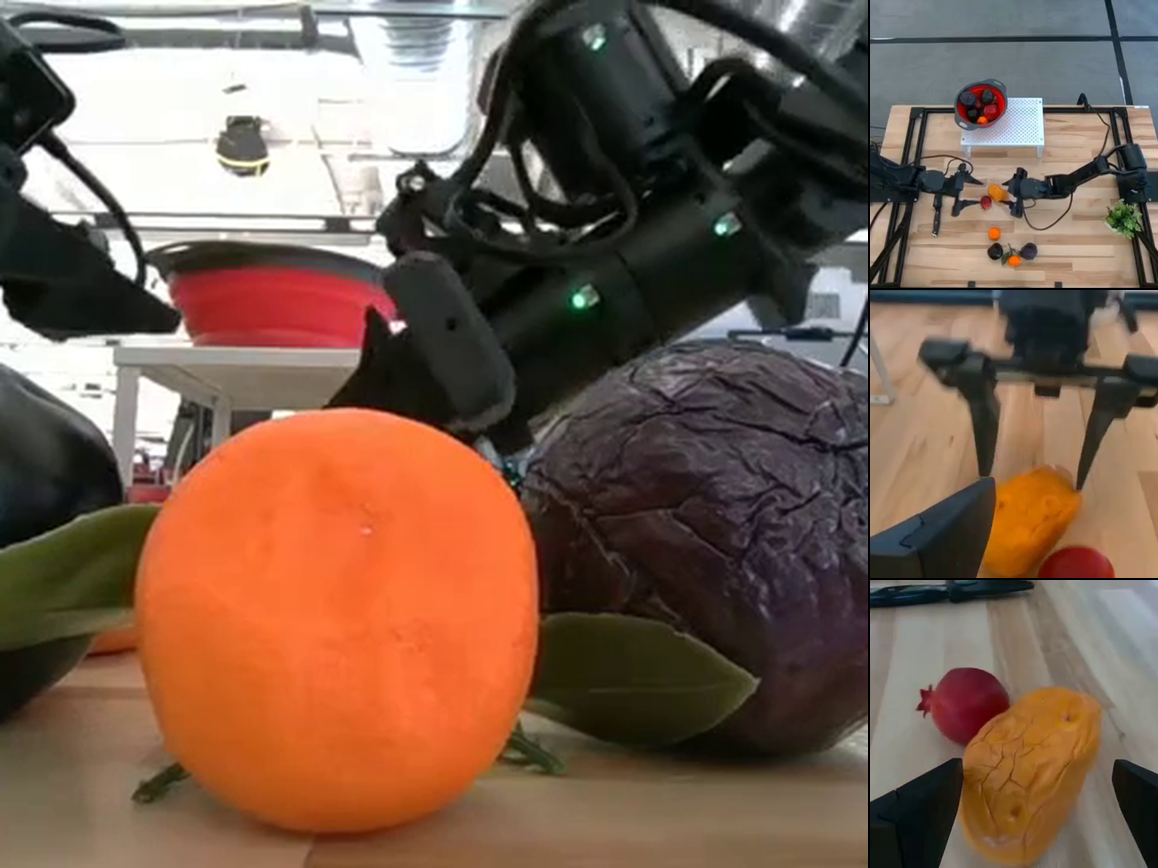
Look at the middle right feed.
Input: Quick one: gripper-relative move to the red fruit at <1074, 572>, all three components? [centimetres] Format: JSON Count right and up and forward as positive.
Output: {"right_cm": -0.1, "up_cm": -7.2, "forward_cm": 3.3}
